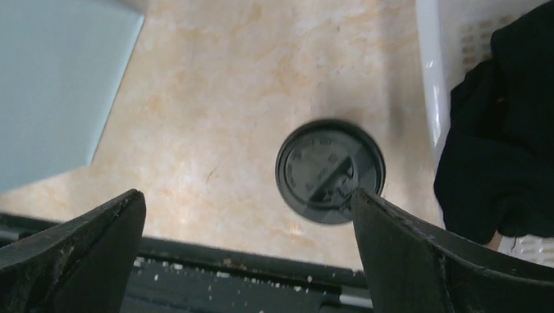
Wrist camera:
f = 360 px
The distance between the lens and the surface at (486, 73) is twenty-eight centimetres.
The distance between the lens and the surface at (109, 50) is thirty-seven centimetres.
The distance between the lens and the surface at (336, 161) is twenty-eight centimetres.
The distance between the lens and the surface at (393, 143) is thirty-seven centimetres.
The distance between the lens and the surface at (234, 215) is forty-three centimetres.
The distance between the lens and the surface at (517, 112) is twenty-four centimetres.
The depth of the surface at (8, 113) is twenty-nine centimetres.
